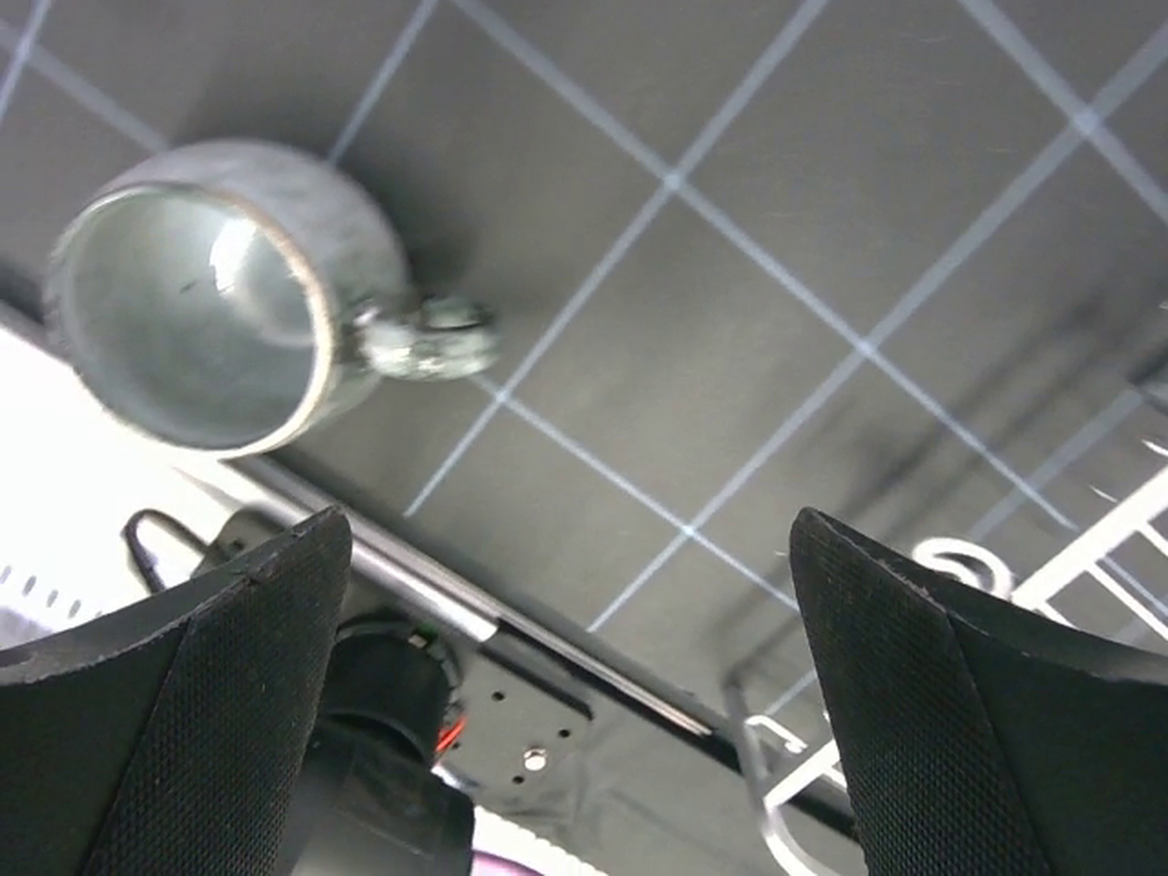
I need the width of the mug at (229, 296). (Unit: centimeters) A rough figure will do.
10 cm
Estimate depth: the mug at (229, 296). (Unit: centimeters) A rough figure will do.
28 cm
